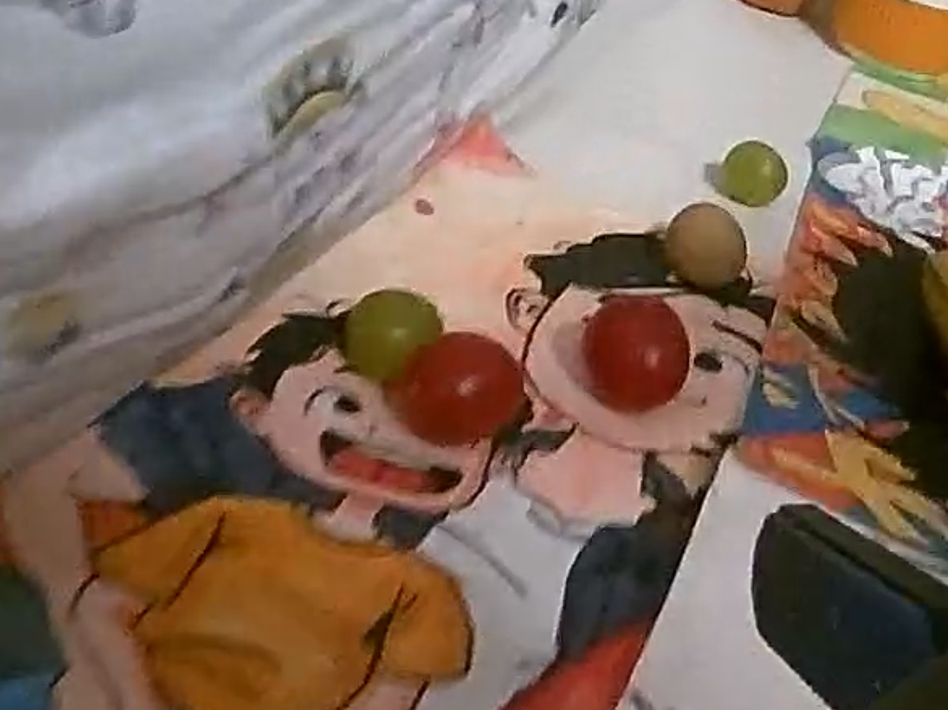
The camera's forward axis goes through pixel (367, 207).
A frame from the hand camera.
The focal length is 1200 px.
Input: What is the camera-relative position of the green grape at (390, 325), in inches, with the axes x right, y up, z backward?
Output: 0.2, -1.1, -12.6
